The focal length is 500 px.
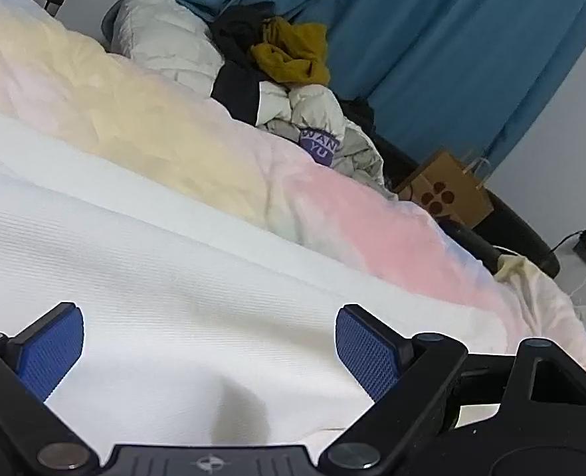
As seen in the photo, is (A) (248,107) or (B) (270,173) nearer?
(B) (270,173)

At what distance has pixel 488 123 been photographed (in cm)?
203.5

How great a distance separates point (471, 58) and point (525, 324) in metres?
1.39

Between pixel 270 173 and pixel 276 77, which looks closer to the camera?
pixel 270 173

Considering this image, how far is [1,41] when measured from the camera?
334mm

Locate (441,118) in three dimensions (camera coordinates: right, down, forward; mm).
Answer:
(627, -480, 1964)

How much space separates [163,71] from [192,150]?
2.202 ft

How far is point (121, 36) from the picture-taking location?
1104 mm

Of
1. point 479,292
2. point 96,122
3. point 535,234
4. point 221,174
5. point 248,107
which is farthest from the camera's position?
point 535,234

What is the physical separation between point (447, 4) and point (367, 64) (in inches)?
16.11

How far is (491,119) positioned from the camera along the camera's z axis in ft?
6.67

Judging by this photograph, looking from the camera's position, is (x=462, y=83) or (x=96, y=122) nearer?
(x=96, y=122)

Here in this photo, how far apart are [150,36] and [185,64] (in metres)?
0.12

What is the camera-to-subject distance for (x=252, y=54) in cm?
125.9

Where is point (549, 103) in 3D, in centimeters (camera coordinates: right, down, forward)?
(120.4, -58.3, 201.9)

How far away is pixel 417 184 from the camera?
5.961 feet

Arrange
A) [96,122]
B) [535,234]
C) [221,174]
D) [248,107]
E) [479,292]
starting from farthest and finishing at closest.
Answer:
[535,234] > [248,107] > [479,292] > [221,174] > [96,122]

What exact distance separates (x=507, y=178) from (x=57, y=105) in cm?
211.1

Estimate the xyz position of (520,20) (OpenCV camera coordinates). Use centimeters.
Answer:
(99.5, -87.6, 179.9)

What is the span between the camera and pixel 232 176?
1.556 ft

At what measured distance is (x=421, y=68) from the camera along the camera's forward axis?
1.81 metres

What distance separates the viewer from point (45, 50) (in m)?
0.38

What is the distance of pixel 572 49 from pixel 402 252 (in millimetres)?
1937
